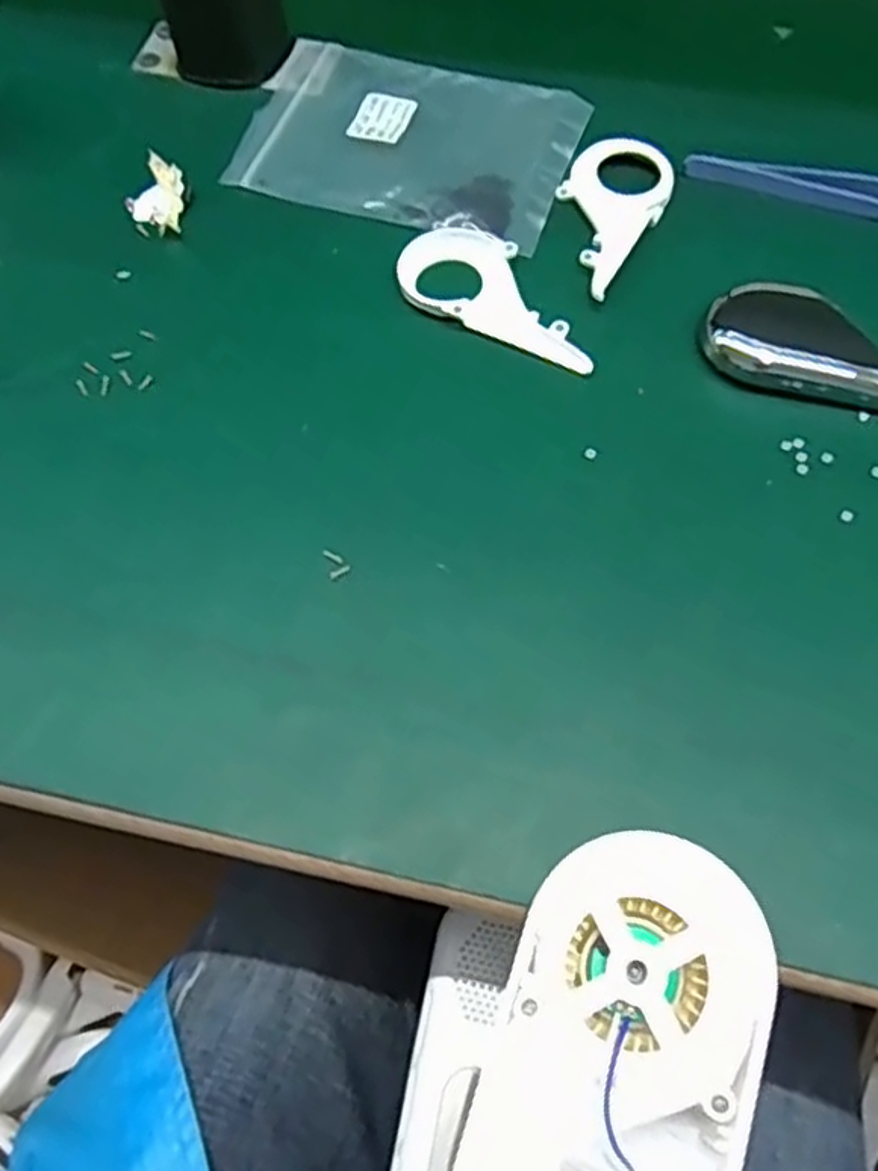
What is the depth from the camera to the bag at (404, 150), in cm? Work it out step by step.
Edges: (257, 110), (561, 180)
True span across the view ~ 14.4 cm
Apparent span = sqrt((561 - 257)**2 + (180 - 110)**2) = 312 px
Focal length ~ 900 px
Depth = focal length * true span / apparent span = 900 * 14.4 / 312 = 41.5 cm
